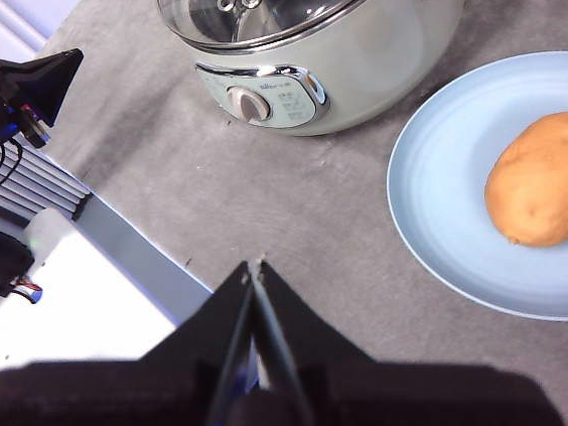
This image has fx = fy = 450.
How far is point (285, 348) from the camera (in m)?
0.084
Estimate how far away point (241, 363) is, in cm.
10.4
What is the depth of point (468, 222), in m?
0.334
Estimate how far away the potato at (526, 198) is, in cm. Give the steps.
Actual size ≈ 7.6 cm
Endpoints: (526, 128), (526, 245)
Size in pixels = 245 − 128 = 117 px
Depth = focal length × actual size / size in pixels = 450 × 7.6 / 117 = 29.2 cm
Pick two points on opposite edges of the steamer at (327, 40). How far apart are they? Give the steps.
Actual size ≈ 21.9 cm
Endpoints: (183, 40), (450, 40)
Size in pixels = 450 − 183 = 267 px
